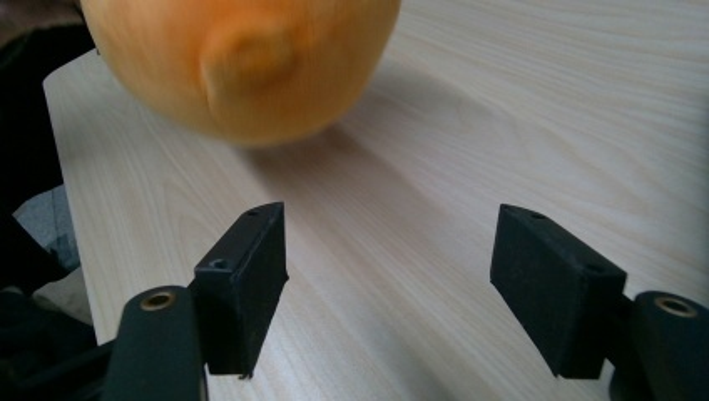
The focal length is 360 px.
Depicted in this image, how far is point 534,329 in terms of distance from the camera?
0.081 m

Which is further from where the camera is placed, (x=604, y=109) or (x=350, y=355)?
(x=604, y=109)

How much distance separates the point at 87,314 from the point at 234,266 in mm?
324

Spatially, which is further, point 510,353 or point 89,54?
point 89,54

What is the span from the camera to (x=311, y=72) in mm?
158

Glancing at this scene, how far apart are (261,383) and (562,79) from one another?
23.4 centimetres

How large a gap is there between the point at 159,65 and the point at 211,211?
0.327 feet

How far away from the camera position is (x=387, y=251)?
7.03 inches

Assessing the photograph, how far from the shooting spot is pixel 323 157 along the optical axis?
0.232 m

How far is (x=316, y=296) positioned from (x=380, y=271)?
3.3cm

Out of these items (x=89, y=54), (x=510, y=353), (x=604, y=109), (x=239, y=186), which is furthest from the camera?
(x=89, y=54)

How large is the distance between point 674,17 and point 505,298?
25.0cm

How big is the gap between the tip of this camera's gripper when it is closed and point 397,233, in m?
0.073

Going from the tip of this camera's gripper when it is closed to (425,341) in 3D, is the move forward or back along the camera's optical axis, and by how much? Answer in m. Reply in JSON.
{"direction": "forward", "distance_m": 0.036}

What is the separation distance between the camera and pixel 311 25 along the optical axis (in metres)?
0.146

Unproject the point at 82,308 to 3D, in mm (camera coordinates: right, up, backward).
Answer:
(-232, -92, -308)

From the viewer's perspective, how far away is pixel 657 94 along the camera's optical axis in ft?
0.635

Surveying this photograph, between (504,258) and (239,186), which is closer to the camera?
(504,258)

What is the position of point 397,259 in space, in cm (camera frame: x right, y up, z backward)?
(2.1, -2.9, -17.5)

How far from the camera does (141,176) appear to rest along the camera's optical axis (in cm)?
27.1

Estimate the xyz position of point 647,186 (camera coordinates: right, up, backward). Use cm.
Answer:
(13.3, 0.6, -16.4)

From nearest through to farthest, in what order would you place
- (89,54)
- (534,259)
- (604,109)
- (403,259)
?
(534,259) → (403,259) → (604,109) → (89,54)

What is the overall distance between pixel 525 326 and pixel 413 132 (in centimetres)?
15.6

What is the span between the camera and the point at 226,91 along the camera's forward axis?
151mm

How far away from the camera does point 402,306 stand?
0.525 ft

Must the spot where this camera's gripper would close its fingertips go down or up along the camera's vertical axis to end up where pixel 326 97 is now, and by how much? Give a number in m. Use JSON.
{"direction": "up", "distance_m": 0.055}

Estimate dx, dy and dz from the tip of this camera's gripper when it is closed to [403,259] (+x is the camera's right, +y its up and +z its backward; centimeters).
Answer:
(1.5, -2.2, -6.1)
